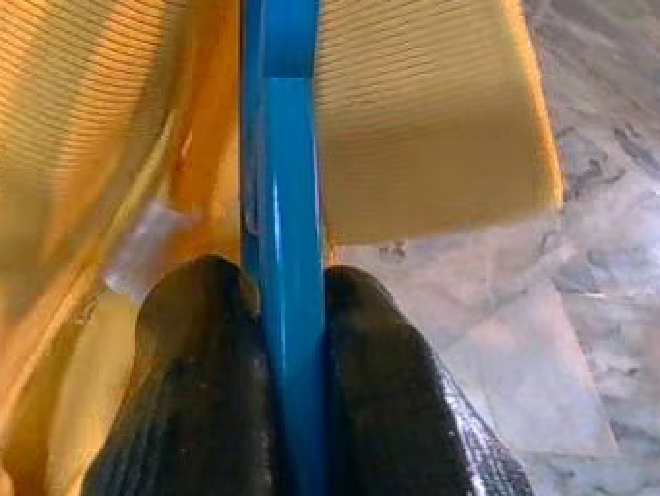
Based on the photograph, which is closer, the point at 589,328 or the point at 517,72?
the point at 517,72

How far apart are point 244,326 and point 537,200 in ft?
0.228

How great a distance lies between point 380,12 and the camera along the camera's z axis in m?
0.110

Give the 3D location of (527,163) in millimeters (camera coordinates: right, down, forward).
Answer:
(29, -13, 125)

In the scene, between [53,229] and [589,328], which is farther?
[589,328]

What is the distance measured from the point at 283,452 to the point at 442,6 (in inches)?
2.69

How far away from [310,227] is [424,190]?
54 millimetres

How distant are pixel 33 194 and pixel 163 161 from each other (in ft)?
0.080

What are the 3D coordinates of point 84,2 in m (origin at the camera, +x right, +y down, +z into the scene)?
(-0.032, -0.032, 0.100)

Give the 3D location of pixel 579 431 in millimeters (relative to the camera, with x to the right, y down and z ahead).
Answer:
(356, 266, 1177)

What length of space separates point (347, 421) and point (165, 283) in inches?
1.32

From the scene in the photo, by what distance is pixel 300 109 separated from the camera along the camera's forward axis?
3.35 inches

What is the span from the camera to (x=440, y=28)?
0.112 m

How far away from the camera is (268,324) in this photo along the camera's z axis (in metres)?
0.075

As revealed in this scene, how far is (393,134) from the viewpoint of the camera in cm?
12.1

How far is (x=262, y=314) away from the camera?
7.6 cm

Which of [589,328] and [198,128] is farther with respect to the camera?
[589,328]

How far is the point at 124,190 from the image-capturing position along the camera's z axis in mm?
126

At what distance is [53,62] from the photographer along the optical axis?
0.103 metres

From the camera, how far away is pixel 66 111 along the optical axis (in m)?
0.107
